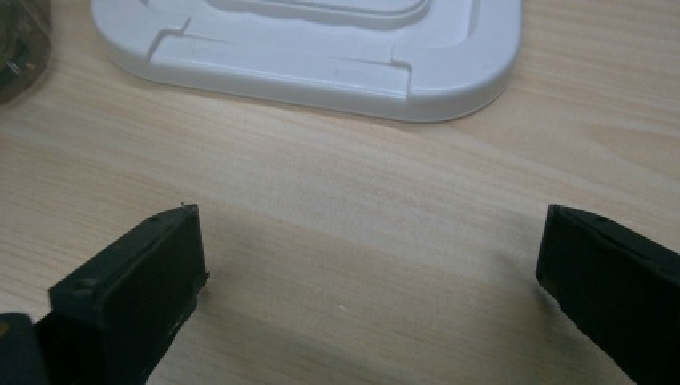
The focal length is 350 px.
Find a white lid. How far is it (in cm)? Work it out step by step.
Position in the image: (395, 60)
Endpoints: (116, 60), (512, 60)
Span in pixels = 512 - 116 = 396 px
True span ≈ 14.5 cm
Depth = focal length * true span / span in pixels = 350 * 14.5 / 396 = 12.8 cm
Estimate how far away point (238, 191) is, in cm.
11.2
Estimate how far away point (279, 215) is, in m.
0.108
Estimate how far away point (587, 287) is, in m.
0.070
